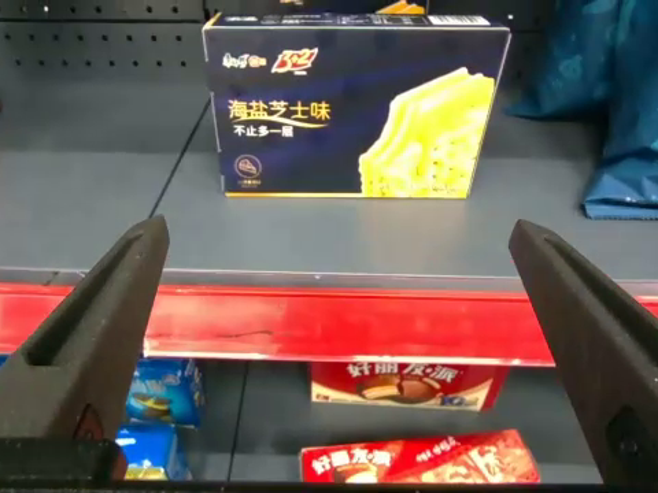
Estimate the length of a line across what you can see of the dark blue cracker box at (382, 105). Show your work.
Physical size: about 16.6 cm
Opposite edges: (212, 104), (492, 106)
Size in the image = sqrt((492 - 212)^2 + (106 - 104)^2) = 280 px
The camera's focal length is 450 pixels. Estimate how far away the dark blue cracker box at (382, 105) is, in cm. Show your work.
Depth = focal length * physical size / size in the image = 450 * 16.6 / 280 = 26.7 cm
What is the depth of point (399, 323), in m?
0.25
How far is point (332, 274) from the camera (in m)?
0.24
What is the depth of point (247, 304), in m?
0.24
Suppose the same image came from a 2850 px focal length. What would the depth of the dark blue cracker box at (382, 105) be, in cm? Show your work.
Depth = focal length * physical size / size in the image = 2850 * 16.6 / 280 = 169.0 cm
